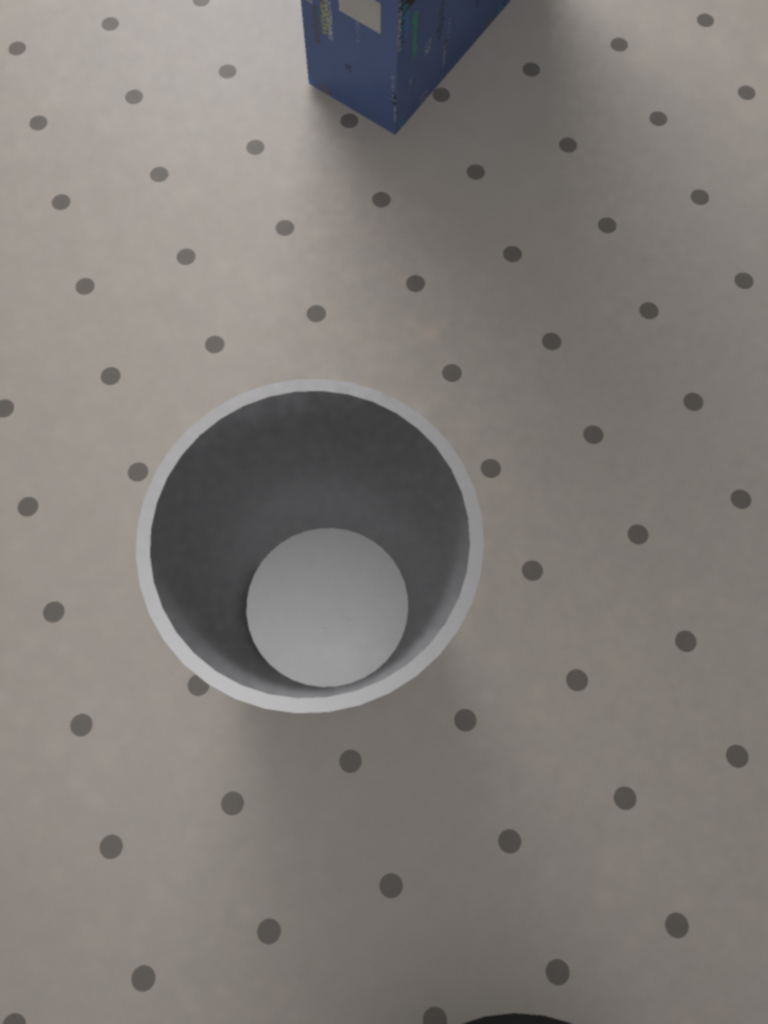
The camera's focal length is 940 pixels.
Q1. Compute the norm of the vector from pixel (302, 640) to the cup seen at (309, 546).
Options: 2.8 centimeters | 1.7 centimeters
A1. 2.8 centimeters

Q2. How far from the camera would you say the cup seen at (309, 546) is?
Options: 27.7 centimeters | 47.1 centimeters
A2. 27.7 centimeters

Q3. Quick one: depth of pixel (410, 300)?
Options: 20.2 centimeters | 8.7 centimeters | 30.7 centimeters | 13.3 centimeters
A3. 30.7 centimeters

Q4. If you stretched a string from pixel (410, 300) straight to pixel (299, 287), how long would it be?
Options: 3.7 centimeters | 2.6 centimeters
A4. 3.7 centimeters

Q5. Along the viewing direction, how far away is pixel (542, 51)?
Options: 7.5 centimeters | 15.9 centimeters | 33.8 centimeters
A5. 33.8 centimeters

